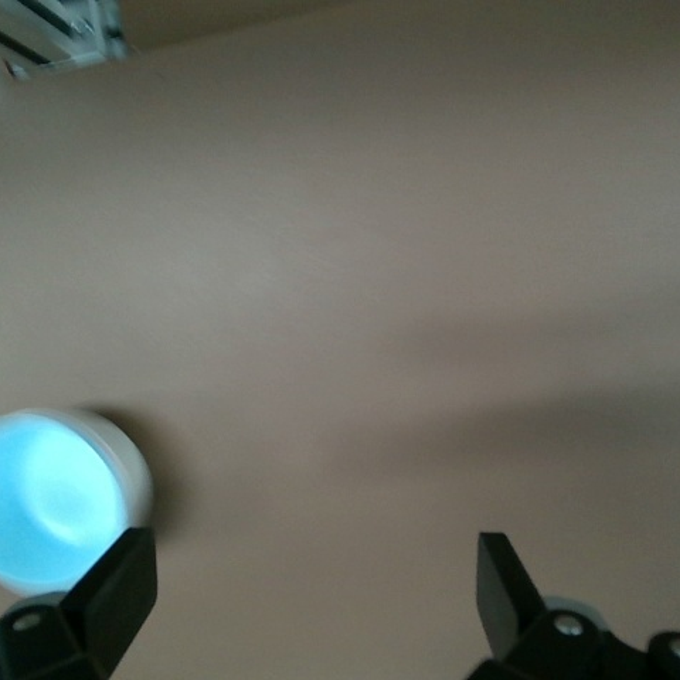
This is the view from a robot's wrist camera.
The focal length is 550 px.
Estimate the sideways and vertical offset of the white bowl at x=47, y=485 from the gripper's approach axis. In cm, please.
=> 21.6 left, then 7.3 down
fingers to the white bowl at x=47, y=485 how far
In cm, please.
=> 32.6
